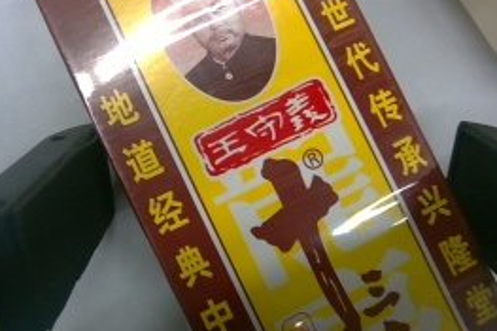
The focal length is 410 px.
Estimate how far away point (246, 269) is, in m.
0.078
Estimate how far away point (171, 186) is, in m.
0.078
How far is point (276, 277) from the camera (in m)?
0.078
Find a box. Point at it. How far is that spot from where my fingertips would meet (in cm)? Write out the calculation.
Where the fingertips would meet: pixel (270, 150), depth: about 10.8 cm
Box: pixel (331, 282), depth: about 7.9 cm
Ahead = object depth - fingertip depth = 7.9 - 10.8 = -2.9 cm
Right of the fingertips: about 1.0 cm
Down from the fingertips: about 2.7 cm
Total distance = sqrt(ahead^2 + right^2 + down^2) = sqrt((-2.9)^2 + 1.0^2 + 2.7^2) = 4.1 cm
